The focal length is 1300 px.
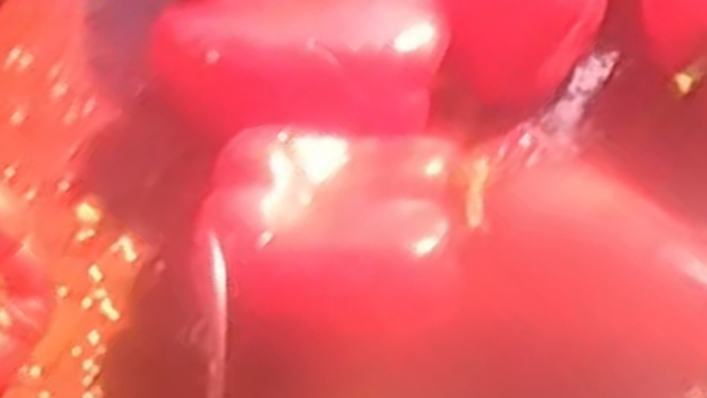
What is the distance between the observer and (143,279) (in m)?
0.54

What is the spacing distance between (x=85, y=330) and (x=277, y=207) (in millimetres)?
106

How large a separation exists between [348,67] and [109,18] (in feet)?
0.46

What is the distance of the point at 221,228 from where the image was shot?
468 mm

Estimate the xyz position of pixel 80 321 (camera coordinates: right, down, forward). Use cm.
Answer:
(-11.3, 5.1, 52.9)

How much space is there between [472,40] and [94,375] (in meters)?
0.21

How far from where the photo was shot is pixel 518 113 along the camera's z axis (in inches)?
22.94

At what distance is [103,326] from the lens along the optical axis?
20.93 inches

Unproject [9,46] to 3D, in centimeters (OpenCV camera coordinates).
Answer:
(-15.8, -7.0, 58.2)

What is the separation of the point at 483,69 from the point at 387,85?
61 mm

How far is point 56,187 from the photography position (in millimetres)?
552

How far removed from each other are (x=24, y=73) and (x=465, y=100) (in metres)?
0.20

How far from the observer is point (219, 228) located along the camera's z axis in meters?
0.47

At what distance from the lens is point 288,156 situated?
19.49 inches

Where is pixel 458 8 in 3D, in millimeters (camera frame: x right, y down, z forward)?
(43, -79, 536)

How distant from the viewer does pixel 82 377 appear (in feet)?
1.71

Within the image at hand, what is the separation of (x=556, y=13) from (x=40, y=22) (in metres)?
0.23

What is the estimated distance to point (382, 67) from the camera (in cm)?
50.9

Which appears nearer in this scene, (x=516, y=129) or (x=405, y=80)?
(x=405, y=80)

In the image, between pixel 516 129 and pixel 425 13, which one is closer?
pixel 425 13
